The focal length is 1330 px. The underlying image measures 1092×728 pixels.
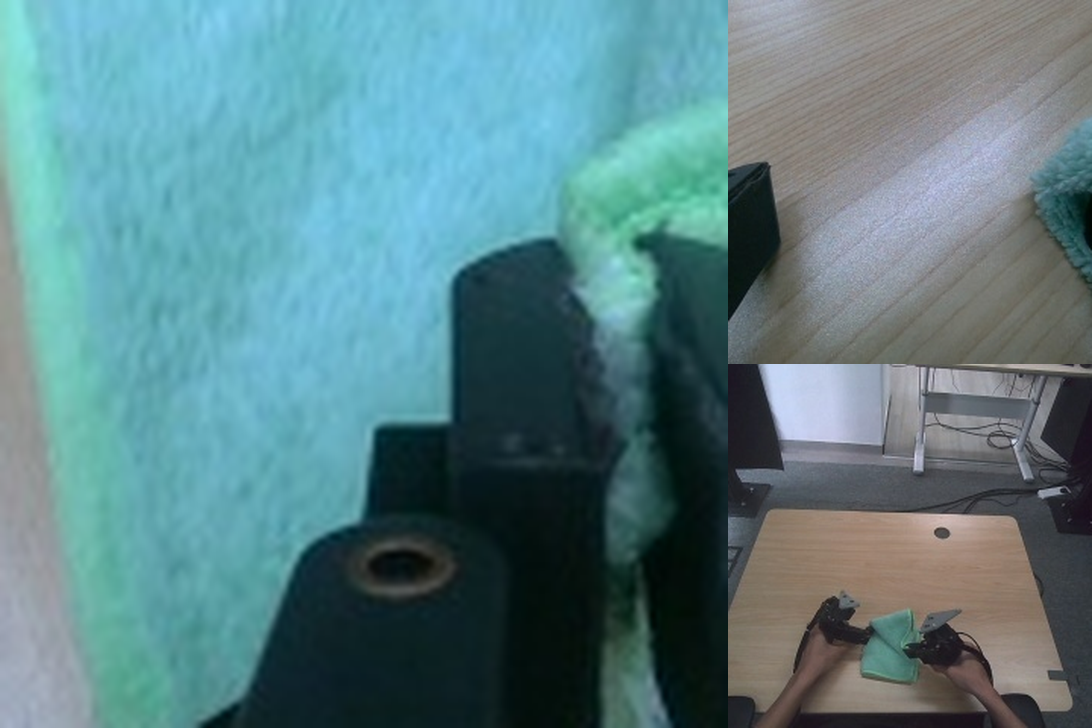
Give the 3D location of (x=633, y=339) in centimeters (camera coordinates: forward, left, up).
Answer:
(9.0, -1.9, 0.2)

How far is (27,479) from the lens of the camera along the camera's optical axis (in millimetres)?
160

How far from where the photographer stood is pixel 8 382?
6.52 inches

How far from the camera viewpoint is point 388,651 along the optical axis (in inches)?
2.52

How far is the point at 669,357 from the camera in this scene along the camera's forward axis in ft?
0.276

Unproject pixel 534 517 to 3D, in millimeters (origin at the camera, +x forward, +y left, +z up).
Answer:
(73, -10, -8)

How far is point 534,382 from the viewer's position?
79 mm

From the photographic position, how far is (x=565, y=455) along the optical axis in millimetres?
73

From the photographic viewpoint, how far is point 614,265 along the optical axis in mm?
94

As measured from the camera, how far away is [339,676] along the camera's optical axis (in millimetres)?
63

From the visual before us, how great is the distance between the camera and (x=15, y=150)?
170mm
